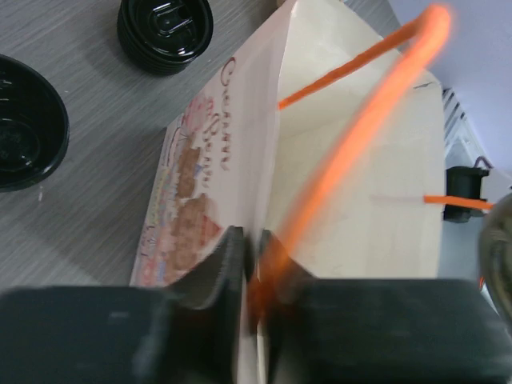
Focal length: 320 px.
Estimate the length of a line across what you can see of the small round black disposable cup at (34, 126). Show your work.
Real size ~ 7.9 cm
Opposite edges: (34, 70), (34, 184)
Size in the image = 184 - 70 = 114 px
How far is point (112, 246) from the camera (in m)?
0.344
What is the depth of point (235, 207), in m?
0.150
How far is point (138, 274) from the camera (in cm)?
32.2
